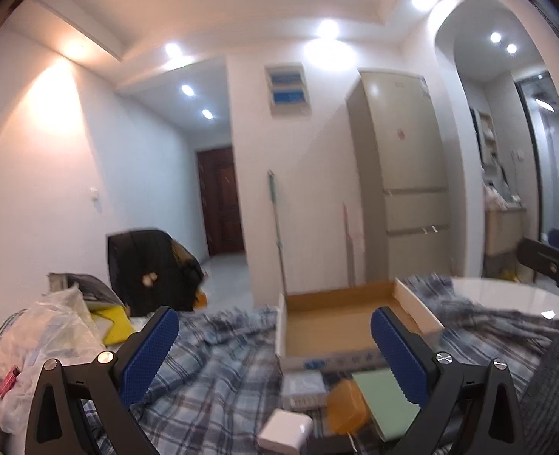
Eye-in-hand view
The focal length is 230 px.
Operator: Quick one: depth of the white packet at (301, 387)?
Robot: 21.0 cm.
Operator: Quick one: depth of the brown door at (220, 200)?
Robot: 443.4 cm.
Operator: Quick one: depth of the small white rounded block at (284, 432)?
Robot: 15.3 cm.
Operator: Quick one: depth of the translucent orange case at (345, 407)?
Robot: 17.2 cm.
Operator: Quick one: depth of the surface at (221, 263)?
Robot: 396.1 cm.
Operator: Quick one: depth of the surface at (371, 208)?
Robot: 153.3 cm.
